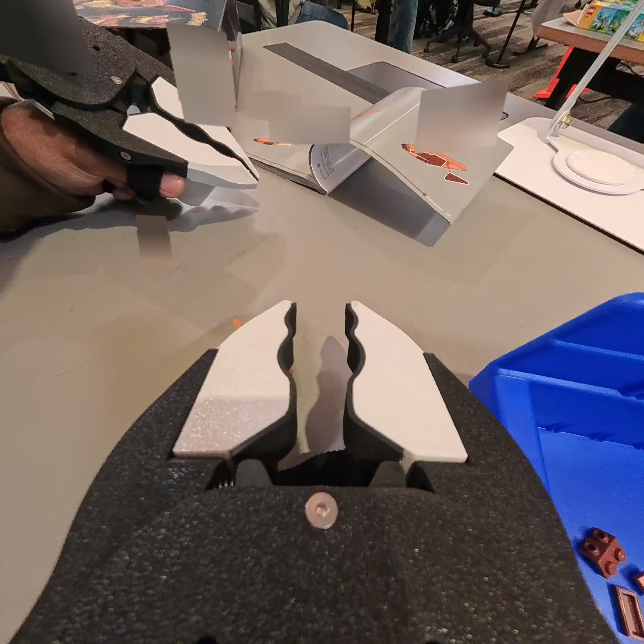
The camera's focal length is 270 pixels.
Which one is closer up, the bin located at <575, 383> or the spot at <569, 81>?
the bin located at <575, 383>
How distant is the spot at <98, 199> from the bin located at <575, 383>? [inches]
15.6 inches
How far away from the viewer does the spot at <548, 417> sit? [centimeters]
14.6 centimeters
